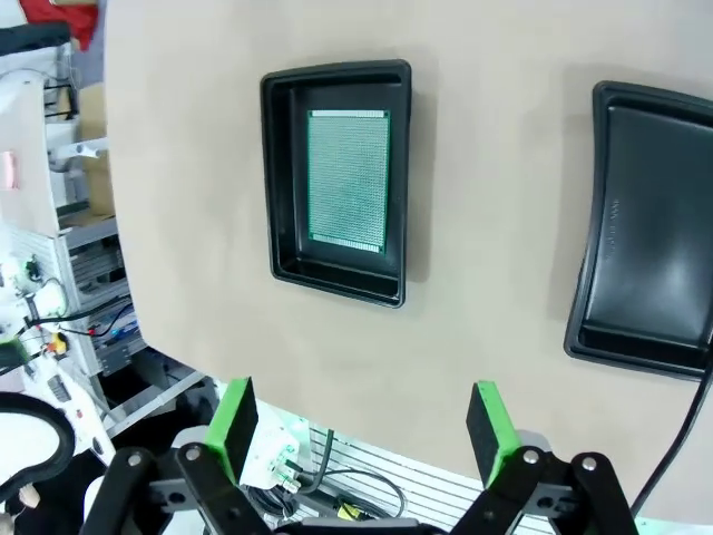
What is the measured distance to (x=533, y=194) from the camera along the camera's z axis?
26.5 cm

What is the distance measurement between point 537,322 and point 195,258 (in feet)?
1.309

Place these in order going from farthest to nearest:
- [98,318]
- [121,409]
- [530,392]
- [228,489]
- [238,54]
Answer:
1. [121,409]
2. [98,318]
3. [238,54]
4. [530,392]
5. [228,489]

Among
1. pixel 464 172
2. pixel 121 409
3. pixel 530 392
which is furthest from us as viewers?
pixel 121 409

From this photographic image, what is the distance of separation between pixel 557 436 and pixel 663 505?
6.34 inches

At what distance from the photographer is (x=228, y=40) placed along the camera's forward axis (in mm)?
346

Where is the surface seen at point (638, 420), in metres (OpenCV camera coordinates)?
(0.244, 0.123, 0.267)

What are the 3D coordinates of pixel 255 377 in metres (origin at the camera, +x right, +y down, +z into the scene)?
(-0.131, 0.128, 0.494)

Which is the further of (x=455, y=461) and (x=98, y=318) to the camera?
(x=98, y=318)

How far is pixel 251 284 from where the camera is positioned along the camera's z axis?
439 mm

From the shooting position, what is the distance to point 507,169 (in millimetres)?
268

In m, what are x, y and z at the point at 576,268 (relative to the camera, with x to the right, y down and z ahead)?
(0.164, -0.008, 0.265)

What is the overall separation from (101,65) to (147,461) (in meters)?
2.765

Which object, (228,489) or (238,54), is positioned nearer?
(228,489)

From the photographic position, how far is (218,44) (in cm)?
35.4

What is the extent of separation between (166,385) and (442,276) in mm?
2202

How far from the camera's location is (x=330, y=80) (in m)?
0.295

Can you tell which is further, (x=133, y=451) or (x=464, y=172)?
(x=464, y=172)

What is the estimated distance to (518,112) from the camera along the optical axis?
25.0 centimetres

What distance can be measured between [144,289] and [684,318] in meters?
0.684

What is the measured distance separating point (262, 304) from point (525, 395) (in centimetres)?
29.1

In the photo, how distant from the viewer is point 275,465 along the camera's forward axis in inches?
27.33

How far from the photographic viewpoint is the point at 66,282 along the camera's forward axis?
4.072ft
